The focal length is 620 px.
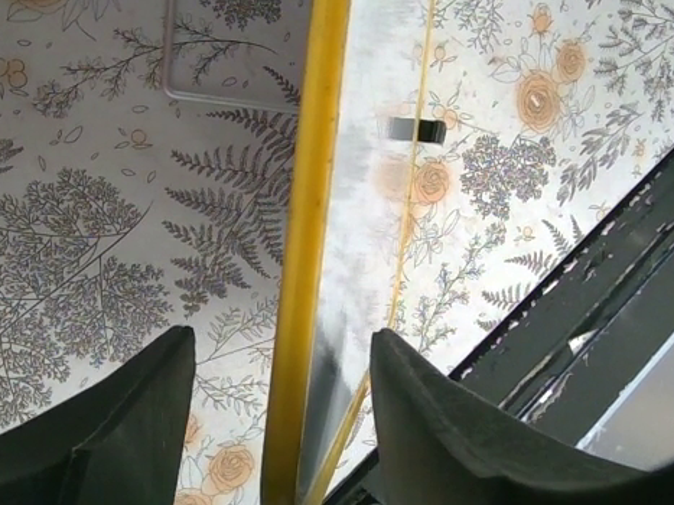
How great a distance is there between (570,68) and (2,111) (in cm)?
37.1

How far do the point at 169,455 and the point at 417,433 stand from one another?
2.00 inches

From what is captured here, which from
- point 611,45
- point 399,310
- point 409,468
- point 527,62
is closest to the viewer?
point 409,468

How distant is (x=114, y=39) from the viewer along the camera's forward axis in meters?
0.30

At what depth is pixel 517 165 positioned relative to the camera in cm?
43.6

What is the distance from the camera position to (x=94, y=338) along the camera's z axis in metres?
0.31

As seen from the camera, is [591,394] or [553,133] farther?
[591,394]

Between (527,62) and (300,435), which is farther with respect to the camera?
(527,62)

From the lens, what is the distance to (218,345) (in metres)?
0.34

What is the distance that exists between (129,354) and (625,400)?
391 mm

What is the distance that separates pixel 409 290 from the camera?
403 millimetres

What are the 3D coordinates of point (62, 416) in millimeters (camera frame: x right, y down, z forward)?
(-40, 24, 88)

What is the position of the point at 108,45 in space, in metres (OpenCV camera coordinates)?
(-0.114, -0.104, 0.303)

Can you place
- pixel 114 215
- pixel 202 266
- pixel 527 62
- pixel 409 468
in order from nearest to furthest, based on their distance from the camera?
pixel 409 468 → pixel 114 215 → pixel 202 266 → pixel 527 62

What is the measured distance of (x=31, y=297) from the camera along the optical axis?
29.5 cm

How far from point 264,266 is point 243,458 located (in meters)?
0.11

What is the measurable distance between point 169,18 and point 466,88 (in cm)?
19.6

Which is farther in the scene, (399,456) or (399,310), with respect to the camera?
(399,310)

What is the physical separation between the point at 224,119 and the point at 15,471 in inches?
11.41

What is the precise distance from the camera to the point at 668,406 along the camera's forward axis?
53.4cm

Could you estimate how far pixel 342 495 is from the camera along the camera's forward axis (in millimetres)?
393

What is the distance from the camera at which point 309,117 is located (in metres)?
0.10

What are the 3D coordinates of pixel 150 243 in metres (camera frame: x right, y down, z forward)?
(-0.098, -0.005, 0.321)
